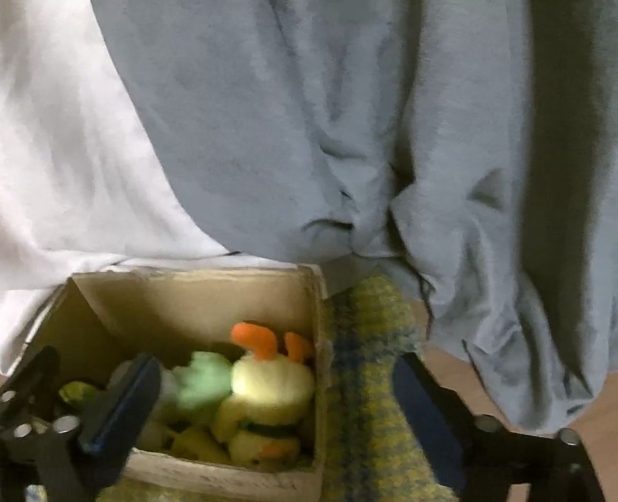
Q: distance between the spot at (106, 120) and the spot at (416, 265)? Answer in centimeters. Approximately 35.6 cm.
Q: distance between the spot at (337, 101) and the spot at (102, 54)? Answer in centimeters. Approximately 23.9 cm.
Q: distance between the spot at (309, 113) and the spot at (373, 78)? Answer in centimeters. Approximately 8.3 cm.
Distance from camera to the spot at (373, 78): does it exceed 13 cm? Yes.
